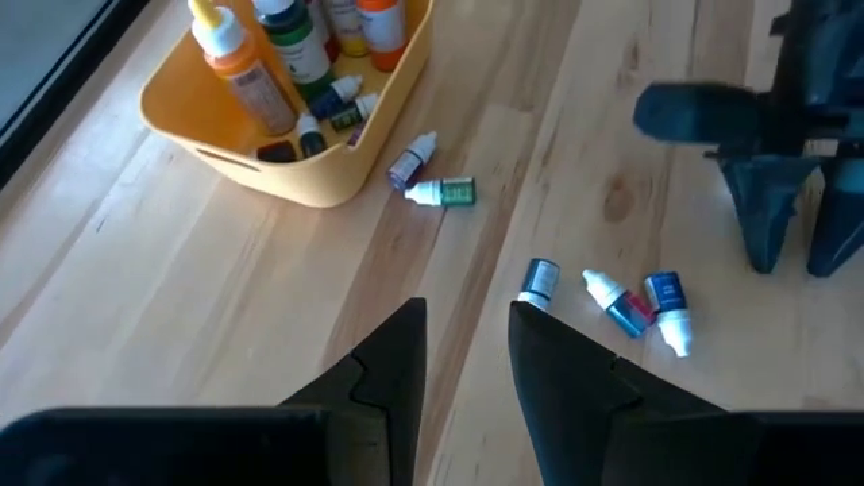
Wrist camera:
If the hand keeps moving straight where it points, how far until the fingertips are level with the tray at [292, 128] in inches? Answer in a sentence. Answer: To be level with the tray at [292, 128], the gripper must still advance 10.4 inches.
Which way, up or down in the wrist camera picture, should the jaws move so they point straight at the tray at [292, 128]? Answer in a sentence. Answer: For the jaws to point directly at the tray at [292, 128], the camera frame direction is up.
The tray at [292, 128] is on the left or the right of the end effector? Answer in a sentence. Answer: With respect to the fingers, the tray at [292, 128] is located on the left.
